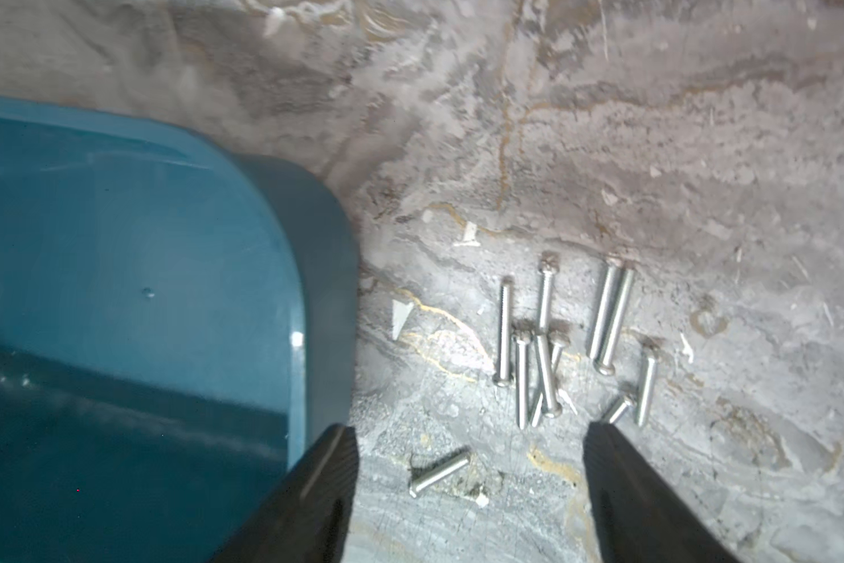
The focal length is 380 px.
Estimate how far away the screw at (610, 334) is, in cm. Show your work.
Physical size ≈ 4.3 cm
Endpoints: (602, 374), (625, 268)
Apparent size = √((625 − 602)² + (374 − 268)²) = 108 px
Distance from the camera = focal length × physical size / apparent size = 380 × 4.3 / 108 = 15.1 cm
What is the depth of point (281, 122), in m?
0.171
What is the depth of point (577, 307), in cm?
16.6
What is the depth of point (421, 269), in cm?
17.3
